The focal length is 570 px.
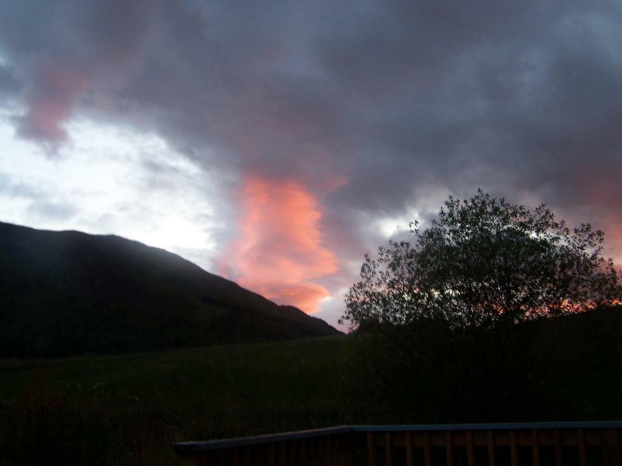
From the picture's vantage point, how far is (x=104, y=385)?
29.1 meters

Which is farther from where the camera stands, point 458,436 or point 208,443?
point 458,436

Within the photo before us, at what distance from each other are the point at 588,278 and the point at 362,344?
15.5 feet

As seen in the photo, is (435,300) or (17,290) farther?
(17,290)

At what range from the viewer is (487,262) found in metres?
10.9

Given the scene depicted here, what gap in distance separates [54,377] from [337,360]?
27.1 meters

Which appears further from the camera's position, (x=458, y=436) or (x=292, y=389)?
(x=292, y=389)

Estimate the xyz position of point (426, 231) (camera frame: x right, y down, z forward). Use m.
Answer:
(2.48, -0.03, 12.20)

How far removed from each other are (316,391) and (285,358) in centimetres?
1126

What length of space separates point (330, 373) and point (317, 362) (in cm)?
1772

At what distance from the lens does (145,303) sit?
260 ft

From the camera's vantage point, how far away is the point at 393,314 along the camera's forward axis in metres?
11.9

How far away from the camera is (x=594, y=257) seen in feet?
35.9

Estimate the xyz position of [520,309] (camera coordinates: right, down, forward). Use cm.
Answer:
(395, 145, 1070)

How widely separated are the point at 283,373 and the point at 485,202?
22.7m

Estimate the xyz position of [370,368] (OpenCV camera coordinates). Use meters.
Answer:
(1.26, 2.86, 11.95)

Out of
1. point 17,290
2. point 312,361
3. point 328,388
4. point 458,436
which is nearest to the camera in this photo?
point 458,436

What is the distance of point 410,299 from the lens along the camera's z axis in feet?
37.9

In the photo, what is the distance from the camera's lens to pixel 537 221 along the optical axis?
37.2 feet

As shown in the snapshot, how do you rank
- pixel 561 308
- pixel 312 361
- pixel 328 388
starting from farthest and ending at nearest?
pixel 312 361
pixel 328 388
pixel 561 308

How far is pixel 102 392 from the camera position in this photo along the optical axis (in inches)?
1001

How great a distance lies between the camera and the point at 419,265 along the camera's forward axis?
1187 cm

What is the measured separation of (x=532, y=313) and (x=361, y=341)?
362 cm
